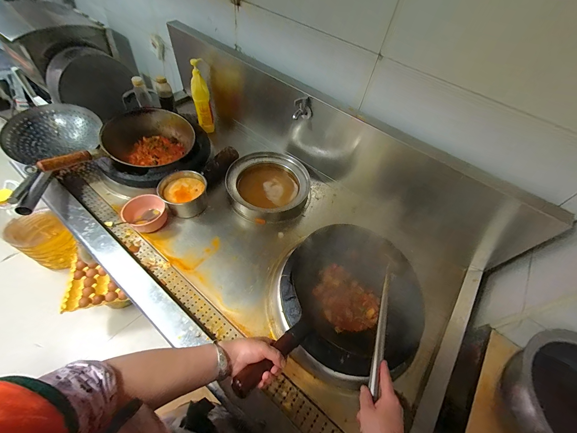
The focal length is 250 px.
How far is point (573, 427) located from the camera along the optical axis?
1.628 ft

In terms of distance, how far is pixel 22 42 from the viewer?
1.27 m

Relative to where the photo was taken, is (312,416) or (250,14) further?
(250,14)

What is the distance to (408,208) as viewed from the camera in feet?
2.98

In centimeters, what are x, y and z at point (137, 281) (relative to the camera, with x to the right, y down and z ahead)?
(-42.6, 18.3, 69.9)

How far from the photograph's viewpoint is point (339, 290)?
2.290 ft

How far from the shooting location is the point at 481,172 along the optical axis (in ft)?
2.61

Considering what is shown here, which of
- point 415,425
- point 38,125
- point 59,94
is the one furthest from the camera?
point 59,94

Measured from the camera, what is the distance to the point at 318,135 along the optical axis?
1.06 metres

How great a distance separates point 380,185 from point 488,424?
2.344 feet

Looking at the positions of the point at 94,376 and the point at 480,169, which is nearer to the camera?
the point at 94,376

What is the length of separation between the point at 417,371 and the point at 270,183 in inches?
29.31

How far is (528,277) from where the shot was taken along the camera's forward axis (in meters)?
0.67

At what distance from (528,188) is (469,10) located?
20.60 inches

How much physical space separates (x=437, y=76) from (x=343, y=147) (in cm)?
39.4

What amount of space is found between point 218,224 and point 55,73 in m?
1.51

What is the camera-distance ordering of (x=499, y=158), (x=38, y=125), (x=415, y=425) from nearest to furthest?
(x=415, y=425), (x=499, y=158), (x=38, y=125)

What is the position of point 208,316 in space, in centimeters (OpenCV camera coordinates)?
(-21.9, 27.5, 67.9)

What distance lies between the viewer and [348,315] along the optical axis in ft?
2.19

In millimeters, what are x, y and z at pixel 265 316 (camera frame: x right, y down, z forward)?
(-64, 279, 695)

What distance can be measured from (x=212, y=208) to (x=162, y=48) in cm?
112.2

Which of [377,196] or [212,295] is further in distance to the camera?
[377,196]

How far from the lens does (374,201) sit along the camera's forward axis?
955mm
